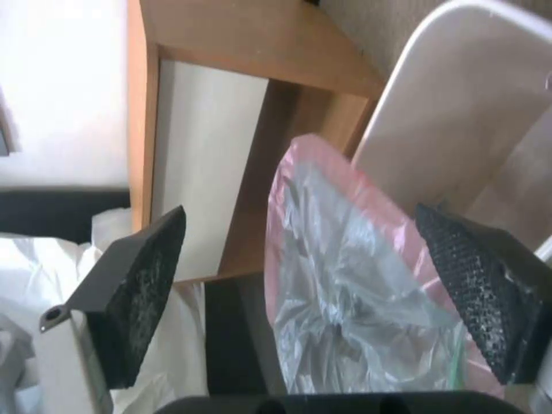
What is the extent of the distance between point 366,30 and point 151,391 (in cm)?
69.7

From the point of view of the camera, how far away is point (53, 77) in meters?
0.586

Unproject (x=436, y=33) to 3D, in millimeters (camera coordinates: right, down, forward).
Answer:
(123, -100, 212)

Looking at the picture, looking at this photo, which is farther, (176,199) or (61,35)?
(61,35)

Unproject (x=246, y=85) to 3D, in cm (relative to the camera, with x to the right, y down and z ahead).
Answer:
(-4.3, -12.9, 39.8)

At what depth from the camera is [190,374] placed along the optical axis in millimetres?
574

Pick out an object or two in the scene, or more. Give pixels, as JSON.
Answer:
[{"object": "garbage bag", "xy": [351, 288]}, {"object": "trash can", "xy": [460, 126]}]

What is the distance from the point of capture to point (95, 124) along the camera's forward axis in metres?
0.673

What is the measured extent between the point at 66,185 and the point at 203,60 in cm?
60.1

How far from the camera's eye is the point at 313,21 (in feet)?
2.041

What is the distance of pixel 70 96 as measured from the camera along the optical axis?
24.34 inches

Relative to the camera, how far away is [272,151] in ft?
2.663

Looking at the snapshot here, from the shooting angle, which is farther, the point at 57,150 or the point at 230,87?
the point at 57,150

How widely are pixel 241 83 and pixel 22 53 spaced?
1.588 ft

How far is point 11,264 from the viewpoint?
62.1 centimetres

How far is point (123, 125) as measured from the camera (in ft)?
2.306

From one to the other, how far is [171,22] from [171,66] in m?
0.061
